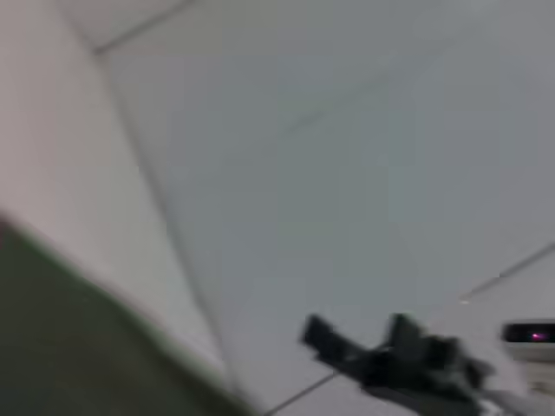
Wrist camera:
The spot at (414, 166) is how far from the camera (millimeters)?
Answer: Approximately 935 mm
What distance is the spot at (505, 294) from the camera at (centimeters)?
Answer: Approximately 90 cm
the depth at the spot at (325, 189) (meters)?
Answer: Approximately 0.67 m
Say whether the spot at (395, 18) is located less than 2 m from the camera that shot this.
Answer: Yes
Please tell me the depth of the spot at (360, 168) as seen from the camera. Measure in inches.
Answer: Approximately 32 in
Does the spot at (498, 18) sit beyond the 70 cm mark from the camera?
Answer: Yes
